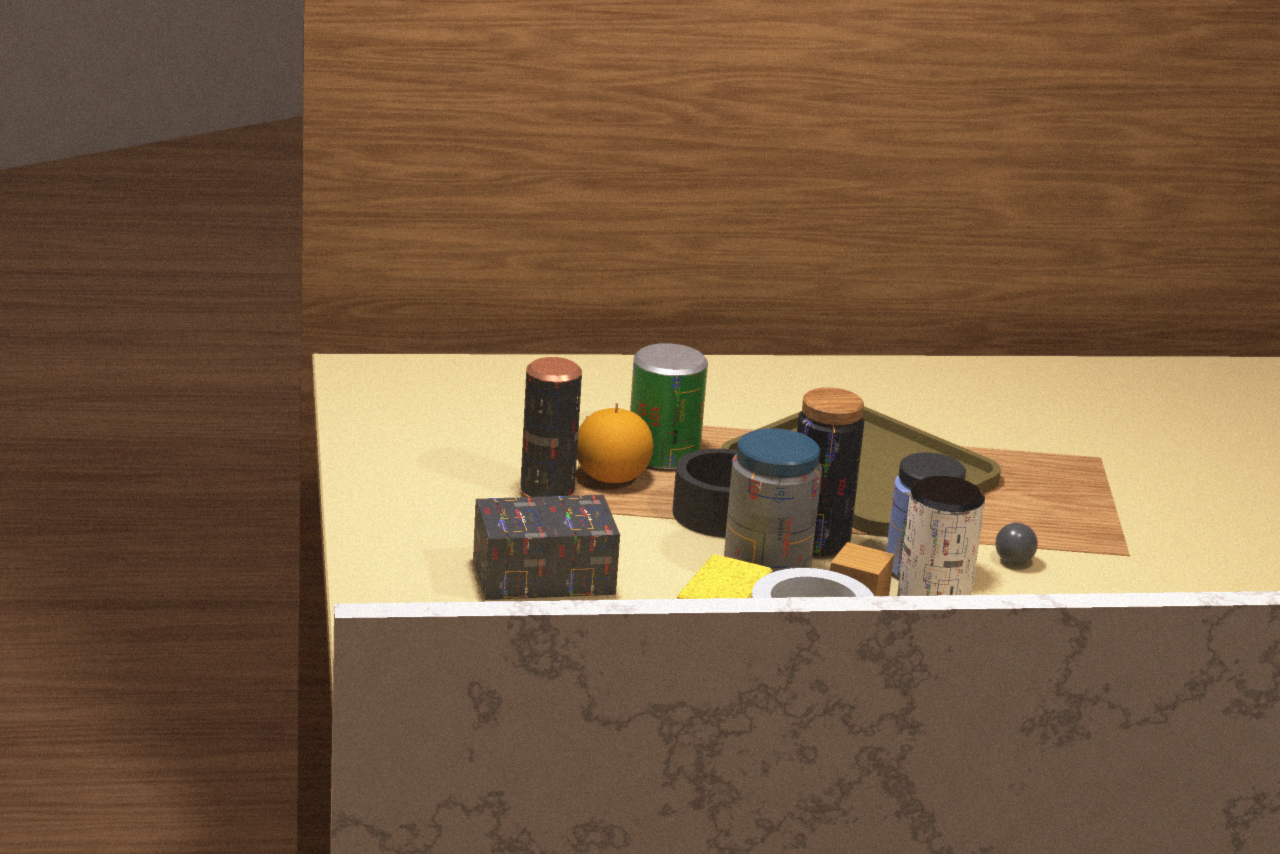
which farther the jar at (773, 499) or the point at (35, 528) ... the point at (35, 528)
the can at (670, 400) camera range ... 237 cm
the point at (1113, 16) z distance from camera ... 266 cm
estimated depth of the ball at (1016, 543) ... 225 cm
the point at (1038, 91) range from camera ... 268 cm
